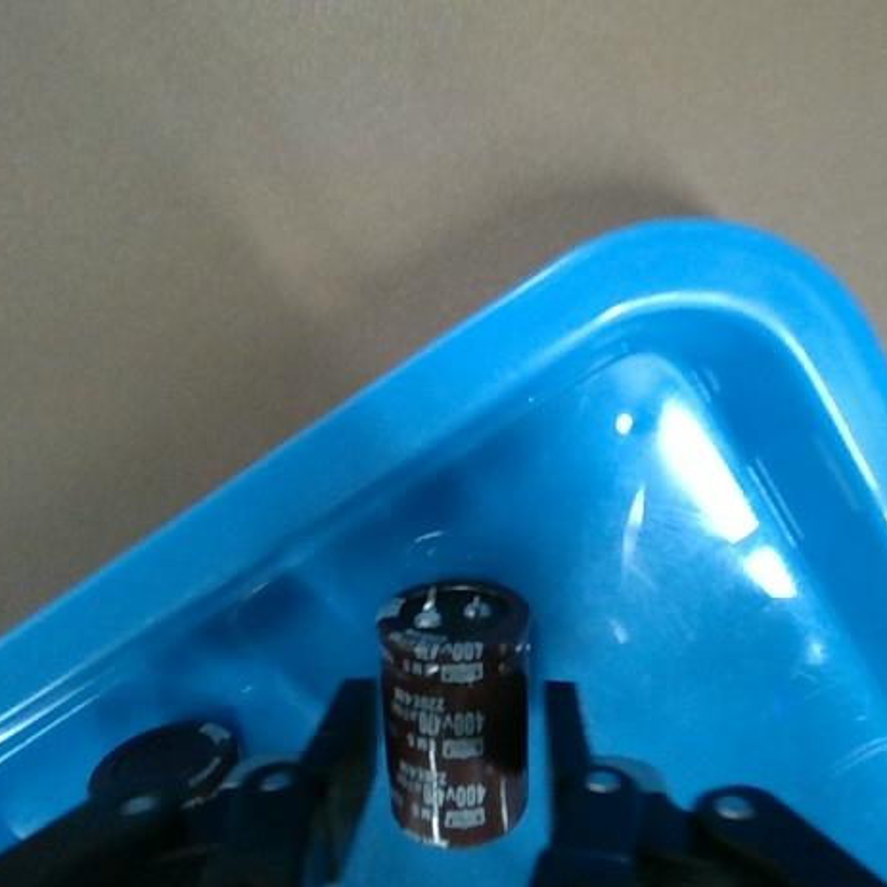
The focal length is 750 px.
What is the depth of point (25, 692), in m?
0.127
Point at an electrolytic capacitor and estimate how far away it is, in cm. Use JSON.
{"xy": [454, 711], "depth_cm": 13.6}
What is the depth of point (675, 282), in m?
0.111
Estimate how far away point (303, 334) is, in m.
0.145
